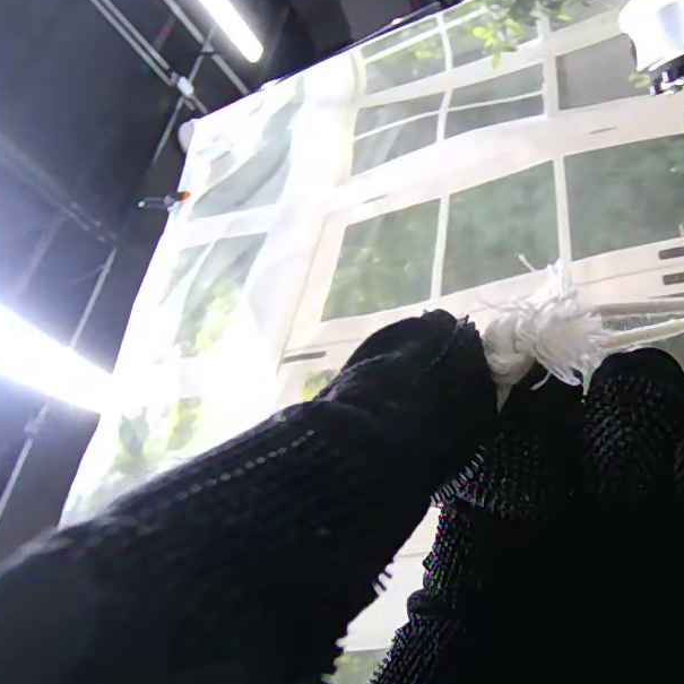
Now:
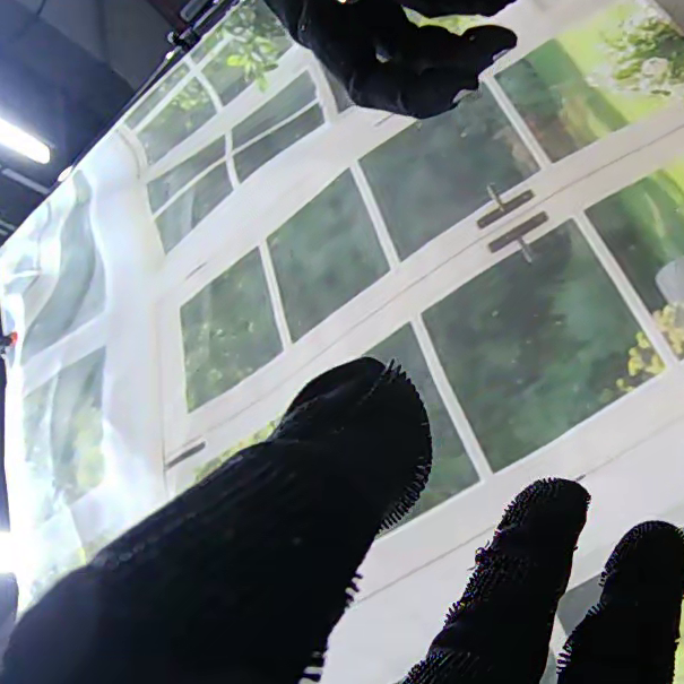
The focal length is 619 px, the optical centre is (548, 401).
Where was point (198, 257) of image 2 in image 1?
[381, 188]
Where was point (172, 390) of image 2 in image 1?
[314, 295]
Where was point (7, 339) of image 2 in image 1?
[179, 195]
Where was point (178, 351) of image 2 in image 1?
[331, 262]
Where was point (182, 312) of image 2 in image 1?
[348, 230]
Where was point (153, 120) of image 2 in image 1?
[385, 57]
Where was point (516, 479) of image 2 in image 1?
hidden
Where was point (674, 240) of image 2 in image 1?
out of view
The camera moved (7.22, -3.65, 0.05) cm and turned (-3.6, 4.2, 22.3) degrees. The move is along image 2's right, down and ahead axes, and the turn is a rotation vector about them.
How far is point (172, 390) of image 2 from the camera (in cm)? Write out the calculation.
Same point in image 1: (314, 295)
Lens distortion: small
Without the rotation = (314, 295) rotated by (3.6, -4.2, -22.3) degrees = (228, 362)
Shift in x = 228 - 172 = 56 px
Pixels from centre = 228 - 548 = -320 px
Depth = (focal length · move right - pixels from centre · move ahead) / shift = (619 · 7.22 - (-320) · 0.05) / 56 = (4469.18 - (-16)) / 56 = 4485.18 / 56 = 80.1 cm
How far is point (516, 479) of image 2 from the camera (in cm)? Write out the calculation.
Same point in image 1: hidden, so can't triangulate
Depth ≈ 60.9 cm
